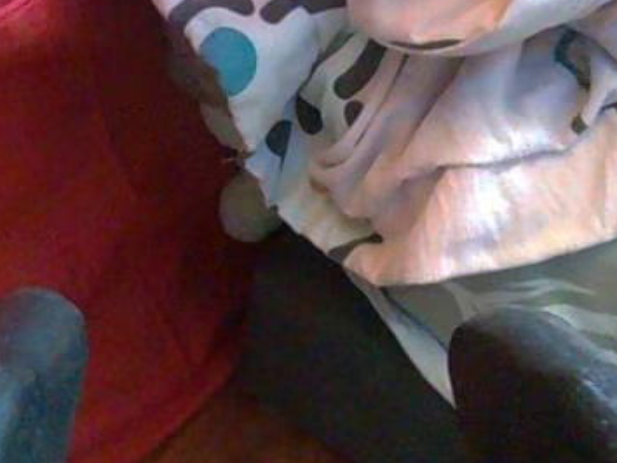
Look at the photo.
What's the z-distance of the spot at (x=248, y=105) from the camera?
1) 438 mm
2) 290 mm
2)
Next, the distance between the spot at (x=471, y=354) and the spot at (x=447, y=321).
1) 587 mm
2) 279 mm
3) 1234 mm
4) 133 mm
2)
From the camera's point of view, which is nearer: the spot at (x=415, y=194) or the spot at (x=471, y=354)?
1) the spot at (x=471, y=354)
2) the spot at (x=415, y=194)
1)
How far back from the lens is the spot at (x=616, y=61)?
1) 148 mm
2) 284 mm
2)
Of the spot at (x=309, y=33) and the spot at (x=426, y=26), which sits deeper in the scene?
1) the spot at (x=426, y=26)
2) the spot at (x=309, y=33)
2)
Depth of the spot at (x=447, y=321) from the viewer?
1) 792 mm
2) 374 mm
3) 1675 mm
2)
